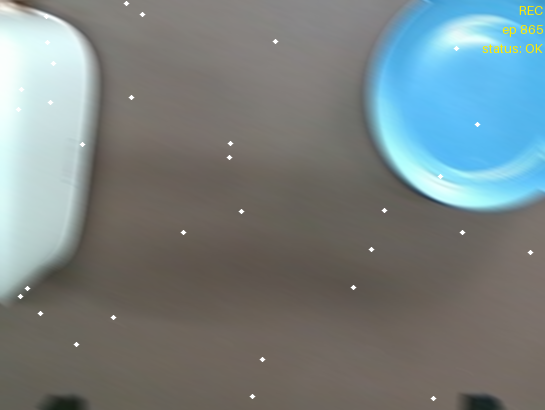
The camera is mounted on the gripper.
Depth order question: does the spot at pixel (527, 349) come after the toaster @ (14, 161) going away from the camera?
Yes

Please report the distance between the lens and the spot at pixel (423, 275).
604 mm

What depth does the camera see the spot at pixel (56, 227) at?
550 mm

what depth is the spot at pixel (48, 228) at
528 mm

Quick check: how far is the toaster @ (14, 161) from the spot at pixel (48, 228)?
98 mm

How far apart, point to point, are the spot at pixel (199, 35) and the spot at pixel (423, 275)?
303 mm

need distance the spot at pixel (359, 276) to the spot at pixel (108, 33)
318 mm

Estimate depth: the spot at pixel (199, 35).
560 mm

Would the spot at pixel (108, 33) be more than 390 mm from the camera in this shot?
Yes

